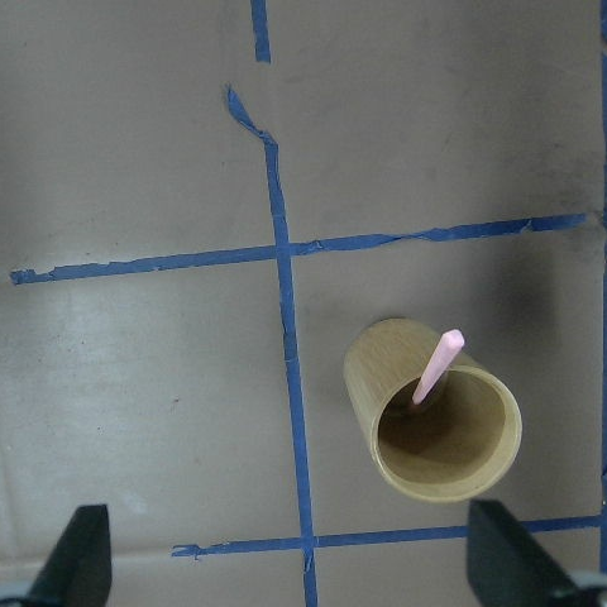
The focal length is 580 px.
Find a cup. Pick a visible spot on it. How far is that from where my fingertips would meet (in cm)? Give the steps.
Where the fingertips would meet: pixel (285, 519), depth ≈ 16.0 cm
Cup: pixel (443, 454), depth ≈ 37.2 cm
Ahead = object depth − fingertip depth = 37.2 − 16.0 = 21.2 cm
Right of the fingertips ≈ 11.4 cm
Down from the fingertips ≈ 3.9 cm
Straight-line distance = √(ahead² + right² + down²) = √(21.2² + 11.4² + 3.9²) = 24.4 cm
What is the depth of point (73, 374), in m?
0.459
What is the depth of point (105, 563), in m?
0.141
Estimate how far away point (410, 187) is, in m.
0.423
